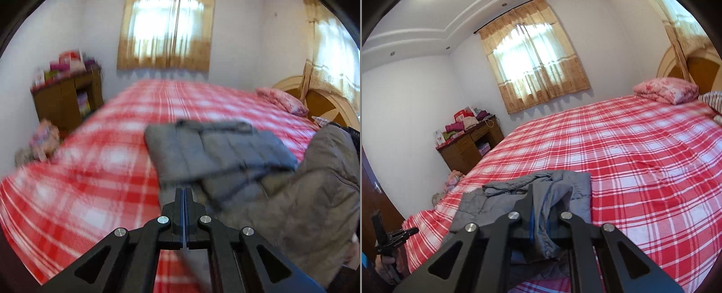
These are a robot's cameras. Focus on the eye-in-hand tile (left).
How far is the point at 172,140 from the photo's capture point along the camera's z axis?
0.317 meters

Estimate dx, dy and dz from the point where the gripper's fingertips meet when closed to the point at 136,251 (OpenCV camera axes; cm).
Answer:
(-2.0, 0.9, -8.0)

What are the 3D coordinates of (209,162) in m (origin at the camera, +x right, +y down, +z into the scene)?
(0.061, 0.015, 0.292)

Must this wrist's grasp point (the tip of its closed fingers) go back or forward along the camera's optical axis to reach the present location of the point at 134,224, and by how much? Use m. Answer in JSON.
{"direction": "forward", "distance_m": 0.068}

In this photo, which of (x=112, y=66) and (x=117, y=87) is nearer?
(x=112, y=66)

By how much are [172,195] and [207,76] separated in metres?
2.338

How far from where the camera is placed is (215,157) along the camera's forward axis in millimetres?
307

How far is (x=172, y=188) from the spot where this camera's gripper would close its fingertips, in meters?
0.113

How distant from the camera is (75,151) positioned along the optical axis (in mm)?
315

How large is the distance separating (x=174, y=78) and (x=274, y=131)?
1.972 m

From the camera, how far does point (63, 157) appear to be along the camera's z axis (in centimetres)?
29.1

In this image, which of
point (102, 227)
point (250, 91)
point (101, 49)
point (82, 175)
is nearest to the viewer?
point (102, 227)

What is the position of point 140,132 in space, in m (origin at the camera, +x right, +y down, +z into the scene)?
(-0.126, -0.070, 0.415)

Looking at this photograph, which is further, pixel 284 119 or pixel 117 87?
pixel 117 87

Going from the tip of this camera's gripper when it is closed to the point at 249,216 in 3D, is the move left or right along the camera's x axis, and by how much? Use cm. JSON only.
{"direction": "right", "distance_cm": 11.5}

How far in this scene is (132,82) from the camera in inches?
79.01

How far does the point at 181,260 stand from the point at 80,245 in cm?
15.9

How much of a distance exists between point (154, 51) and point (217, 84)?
119.5cm

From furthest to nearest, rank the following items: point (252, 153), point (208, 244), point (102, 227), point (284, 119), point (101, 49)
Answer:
1. point (101, 49)
2. point (284, 119)
3. point (252, 153)
4. point (102, 227)
5. point (208, 244)

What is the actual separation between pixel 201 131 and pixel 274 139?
27.9 cm

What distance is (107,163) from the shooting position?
0.975 ft

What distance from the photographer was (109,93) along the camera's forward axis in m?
2.049

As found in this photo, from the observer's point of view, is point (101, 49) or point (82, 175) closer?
point (82, 175)

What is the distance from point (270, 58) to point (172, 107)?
88.43 inches

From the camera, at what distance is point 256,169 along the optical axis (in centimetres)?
27.6

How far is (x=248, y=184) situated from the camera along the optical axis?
260 millimetres

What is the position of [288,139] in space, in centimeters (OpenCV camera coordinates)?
(51.5, -7.3, 51.2)
